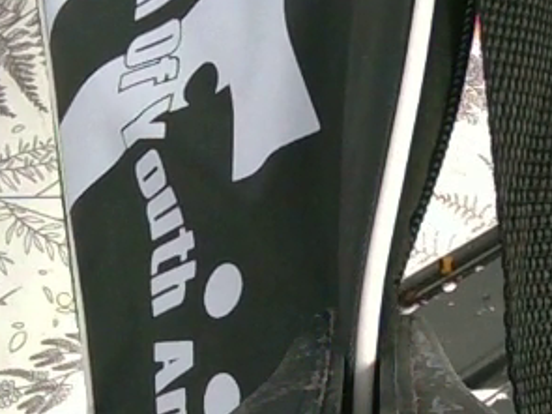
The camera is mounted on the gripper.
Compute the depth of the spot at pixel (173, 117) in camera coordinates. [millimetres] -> 184
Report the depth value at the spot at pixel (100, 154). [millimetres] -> 203
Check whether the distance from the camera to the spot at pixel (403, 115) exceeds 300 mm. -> nope
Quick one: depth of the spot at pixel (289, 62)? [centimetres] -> 15.9
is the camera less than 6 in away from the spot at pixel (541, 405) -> yep
